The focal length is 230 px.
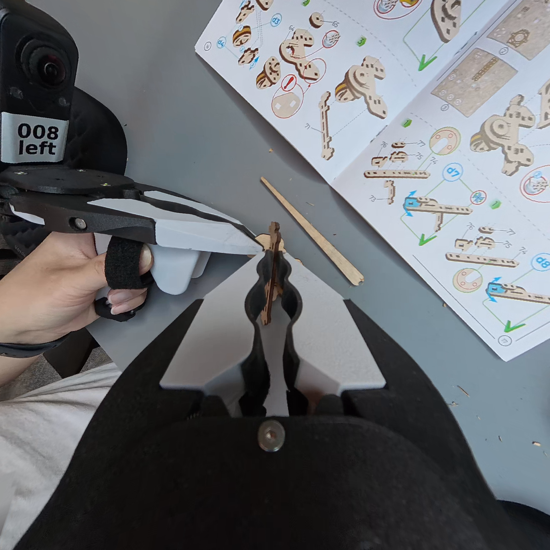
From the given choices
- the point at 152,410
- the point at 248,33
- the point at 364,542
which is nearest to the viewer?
the point at 364,542

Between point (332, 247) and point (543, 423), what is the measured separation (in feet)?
0.530

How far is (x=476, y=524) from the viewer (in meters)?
0.039

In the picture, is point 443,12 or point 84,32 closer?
point 443,12

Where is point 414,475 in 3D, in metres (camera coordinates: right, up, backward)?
(0.027, -0.039, -0.044)

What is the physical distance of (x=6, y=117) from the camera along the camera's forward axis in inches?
5.00

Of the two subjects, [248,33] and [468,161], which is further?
[248,33]

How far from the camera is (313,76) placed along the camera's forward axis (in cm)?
14.6

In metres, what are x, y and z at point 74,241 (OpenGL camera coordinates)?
(-0.139, 0.023, -0.160)

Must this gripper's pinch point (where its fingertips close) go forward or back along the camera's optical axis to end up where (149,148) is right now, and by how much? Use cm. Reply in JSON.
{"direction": "forward", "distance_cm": 5.0}

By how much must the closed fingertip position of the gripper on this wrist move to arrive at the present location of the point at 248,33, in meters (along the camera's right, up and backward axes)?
(-0.017, 0.157, -0.009)

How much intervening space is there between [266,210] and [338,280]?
0.075 m

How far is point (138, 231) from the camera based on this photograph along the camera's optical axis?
13.0 cm

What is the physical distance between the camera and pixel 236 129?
6.98 inches

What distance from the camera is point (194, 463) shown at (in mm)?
46

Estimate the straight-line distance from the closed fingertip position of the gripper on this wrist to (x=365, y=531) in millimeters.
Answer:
129

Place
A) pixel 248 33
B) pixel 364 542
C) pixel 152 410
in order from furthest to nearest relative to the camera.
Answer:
pixel 248 33 → pixel 152 410 → pixel 364 542

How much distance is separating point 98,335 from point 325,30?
1.068 ft

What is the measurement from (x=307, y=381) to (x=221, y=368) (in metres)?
0.026

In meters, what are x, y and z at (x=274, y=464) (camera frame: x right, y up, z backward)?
(0.000, -0.038, -0.046)

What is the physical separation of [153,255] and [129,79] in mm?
172

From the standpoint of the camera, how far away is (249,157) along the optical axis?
176mm

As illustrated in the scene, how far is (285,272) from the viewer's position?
0.387 ft

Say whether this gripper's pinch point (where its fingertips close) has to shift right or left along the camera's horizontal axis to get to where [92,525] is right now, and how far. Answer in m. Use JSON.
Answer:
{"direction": "left", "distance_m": 0.029}

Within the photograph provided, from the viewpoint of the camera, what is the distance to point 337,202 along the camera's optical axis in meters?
0.160

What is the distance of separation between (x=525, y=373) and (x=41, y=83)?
0.327 m

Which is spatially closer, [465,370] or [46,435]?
[465,370]
